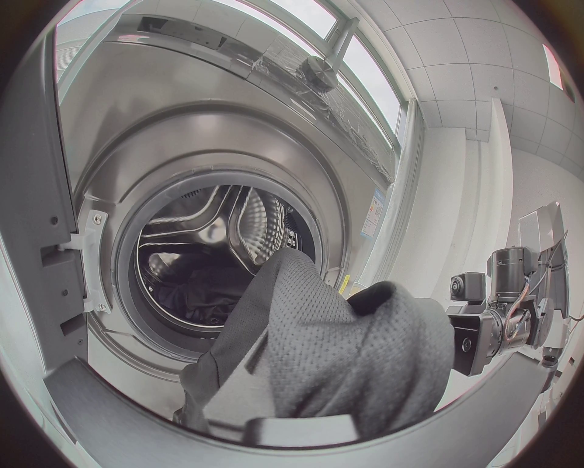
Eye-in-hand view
depth order the spot at 254,105 vs the spot at 239,227 - farther: The spot at 239,227
the spot at 432,289 z-depth: 1613 millimeters
measured depth of the spot at 333,270: 312 millimeters
real distance the spot at 183,109 to the spot at 236,160: 80 millimeters
the spot at 299,204 camera distance: 221 millimeters
range to the spot at 183,109: 112 millimeters
sensor-to-spot at 236,160 distance: 161 millimeters
